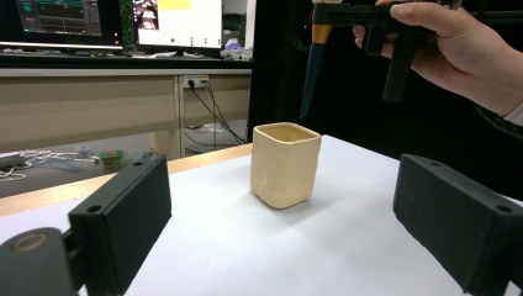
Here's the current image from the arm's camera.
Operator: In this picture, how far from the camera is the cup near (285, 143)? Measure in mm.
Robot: 353 mm
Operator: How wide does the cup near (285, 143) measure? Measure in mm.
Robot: 95 mm
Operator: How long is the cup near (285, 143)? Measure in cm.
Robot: 13.9 cm
